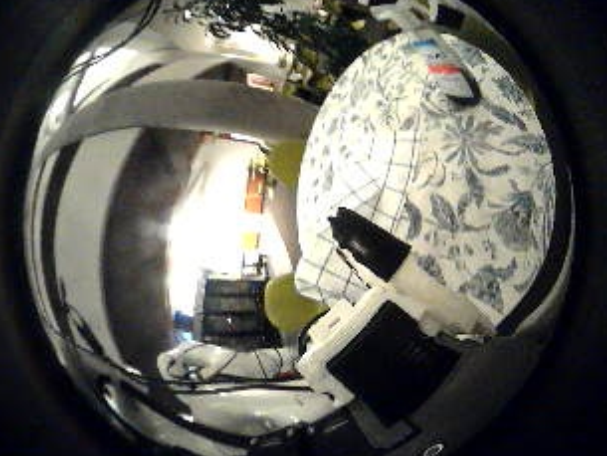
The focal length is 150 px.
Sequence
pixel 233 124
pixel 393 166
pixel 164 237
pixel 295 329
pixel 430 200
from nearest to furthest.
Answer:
pixel 430 200
pixel 393 166
pixel 295 329
pixel 233 124
pixel 164 237

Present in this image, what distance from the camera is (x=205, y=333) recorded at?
245.7 cm

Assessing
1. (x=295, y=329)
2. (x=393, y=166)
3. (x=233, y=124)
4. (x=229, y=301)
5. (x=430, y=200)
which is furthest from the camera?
(x=229, y=301)

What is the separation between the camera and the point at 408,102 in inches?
9.12

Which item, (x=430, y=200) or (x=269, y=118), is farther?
(x=269, y=118)

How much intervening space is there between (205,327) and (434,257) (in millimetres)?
3895

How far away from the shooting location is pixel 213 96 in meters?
1.013

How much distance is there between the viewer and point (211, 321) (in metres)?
2.672

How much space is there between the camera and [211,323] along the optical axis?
2644 mm

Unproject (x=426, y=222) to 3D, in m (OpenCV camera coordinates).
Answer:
(0.225, -0.009, 0.229)

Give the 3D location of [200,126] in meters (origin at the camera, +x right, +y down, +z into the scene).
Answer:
(-1.106, -1.080, 1.201)

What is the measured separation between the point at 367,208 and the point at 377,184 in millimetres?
57

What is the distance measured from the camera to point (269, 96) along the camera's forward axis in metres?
1.243

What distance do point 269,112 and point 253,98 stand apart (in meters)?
0.230

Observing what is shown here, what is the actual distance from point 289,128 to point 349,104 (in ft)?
4.096

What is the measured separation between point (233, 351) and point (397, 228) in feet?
1.941

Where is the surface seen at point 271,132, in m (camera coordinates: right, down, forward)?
(-0.346, -1.047, 1.461)

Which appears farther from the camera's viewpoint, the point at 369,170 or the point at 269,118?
the point at 269,118

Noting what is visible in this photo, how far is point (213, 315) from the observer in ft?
9.105

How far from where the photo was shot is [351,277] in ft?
0.925

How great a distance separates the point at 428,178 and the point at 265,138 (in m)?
1.763

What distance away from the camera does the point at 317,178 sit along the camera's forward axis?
2.063 ft

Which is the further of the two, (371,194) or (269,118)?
(269,118)
